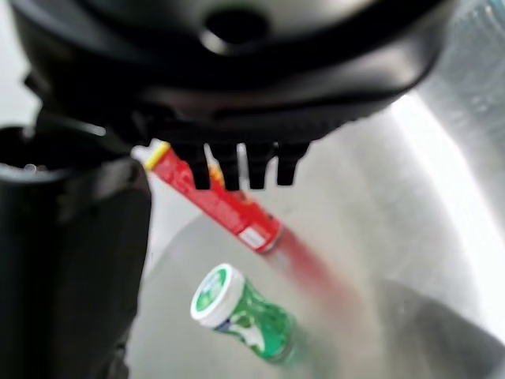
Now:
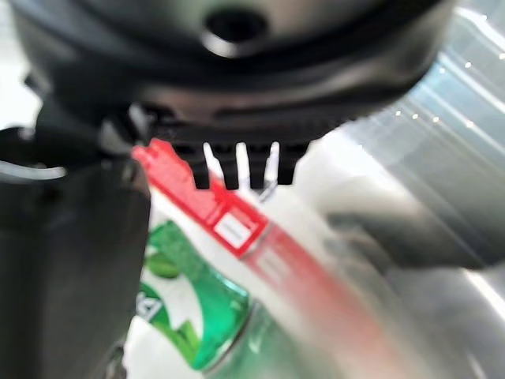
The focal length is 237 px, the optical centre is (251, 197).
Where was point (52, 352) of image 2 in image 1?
on the gripper
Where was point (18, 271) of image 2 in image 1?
on the gripper
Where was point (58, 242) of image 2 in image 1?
on the gripper
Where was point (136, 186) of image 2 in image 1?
on the gripper
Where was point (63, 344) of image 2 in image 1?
on the gripper
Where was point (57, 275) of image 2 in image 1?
on the gripper
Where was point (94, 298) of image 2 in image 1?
on the gripper
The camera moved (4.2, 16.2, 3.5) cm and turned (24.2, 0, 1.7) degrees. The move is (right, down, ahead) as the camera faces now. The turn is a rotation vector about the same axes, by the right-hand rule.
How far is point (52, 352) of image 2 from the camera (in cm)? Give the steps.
Match in image 1: it moves with the camera, so can't triangulate
Depth ≈ 5.9 cm
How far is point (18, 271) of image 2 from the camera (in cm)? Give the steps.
Match in image 1: it moves with the camera, so can't triangulate
Depth ≈ 5.0 cm
